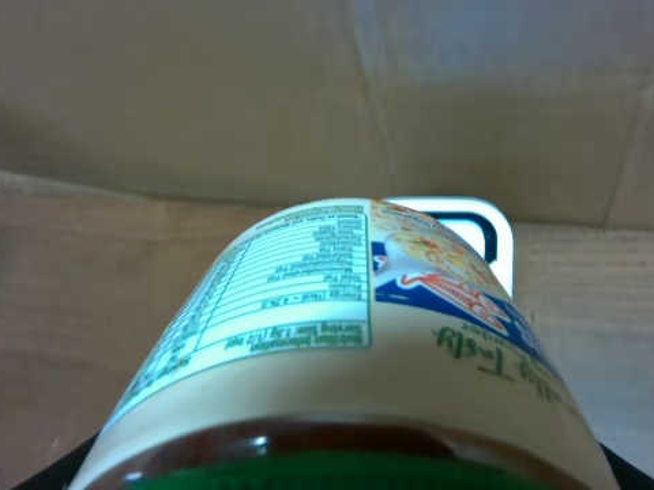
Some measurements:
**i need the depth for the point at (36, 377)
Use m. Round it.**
0.38m.

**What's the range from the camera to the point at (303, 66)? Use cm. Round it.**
27cm.

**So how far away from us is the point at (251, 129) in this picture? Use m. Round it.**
0.34m.

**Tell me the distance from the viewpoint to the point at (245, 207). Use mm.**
413mm.

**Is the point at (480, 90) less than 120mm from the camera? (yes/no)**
No.

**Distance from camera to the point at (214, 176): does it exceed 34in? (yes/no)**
No.

